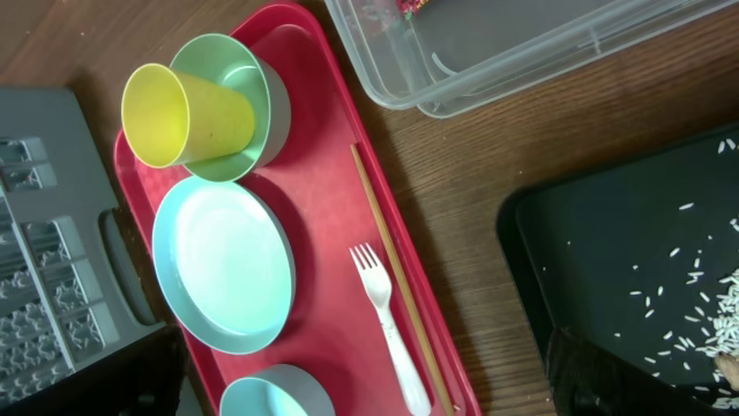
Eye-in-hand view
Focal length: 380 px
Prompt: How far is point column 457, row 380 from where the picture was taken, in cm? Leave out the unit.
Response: 30.1

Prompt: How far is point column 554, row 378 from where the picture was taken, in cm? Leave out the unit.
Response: 9.0

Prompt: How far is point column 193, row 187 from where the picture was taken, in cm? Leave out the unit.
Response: 37.4

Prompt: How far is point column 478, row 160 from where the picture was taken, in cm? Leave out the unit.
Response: 27.2

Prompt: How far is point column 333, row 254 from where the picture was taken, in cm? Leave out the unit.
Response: 33.3

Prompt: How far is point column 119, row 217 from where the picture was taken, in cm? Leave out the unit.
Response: 45.5

